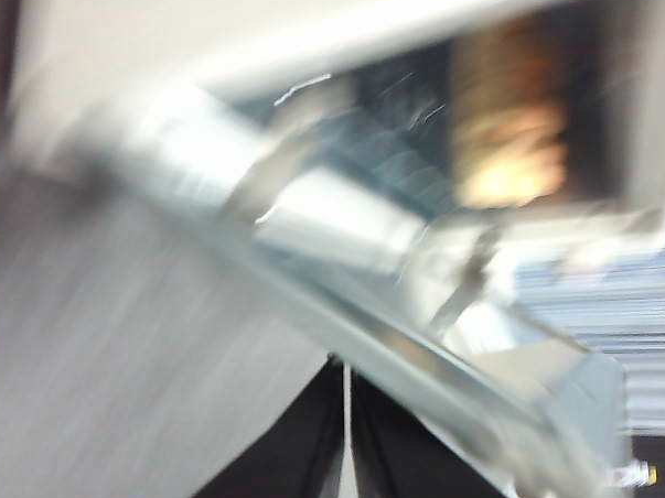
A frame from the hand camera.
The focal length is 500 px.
distant one of the point at (179, 443), the point at (494, 446) = The point at (179, 443)
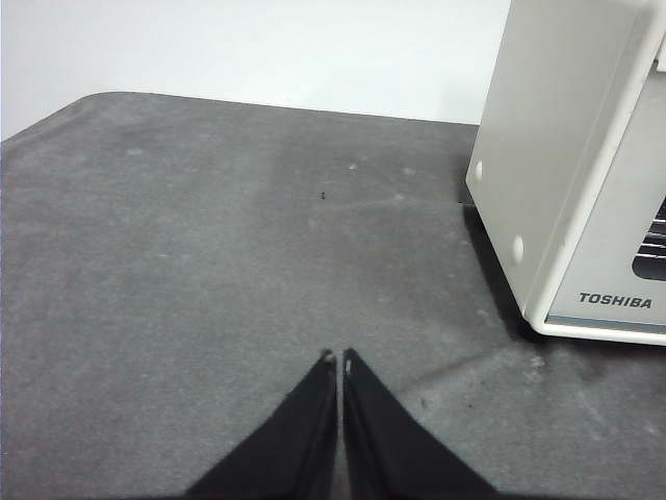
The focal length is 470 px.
distant one of the point at (86, 223), the point at (449, 57) = The point at (449, 57)
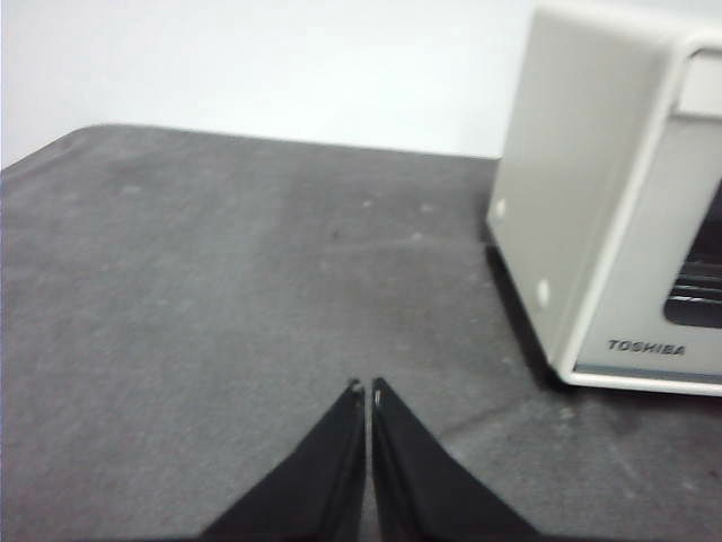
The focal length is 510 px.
distant one of the point at (58, 84), the point at (605, 300) = The point at (58, 84)
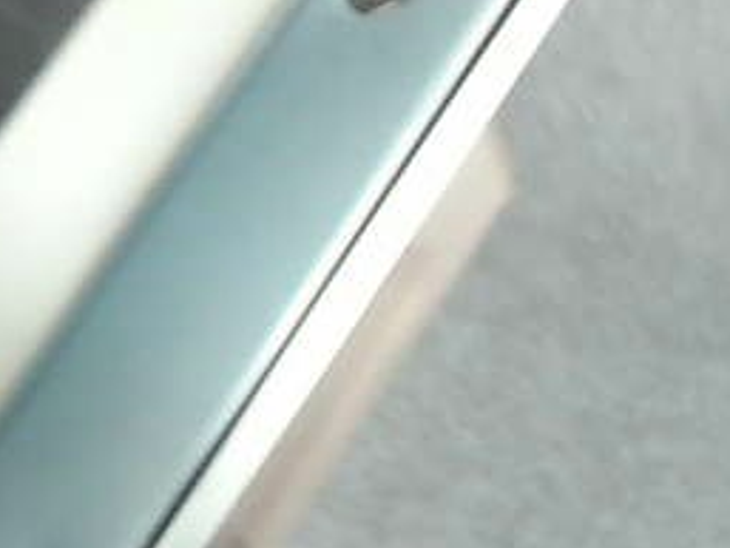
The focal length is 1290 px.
distant one of the point at (316, 532), the point at (49, 248) = The point at (316, 532)
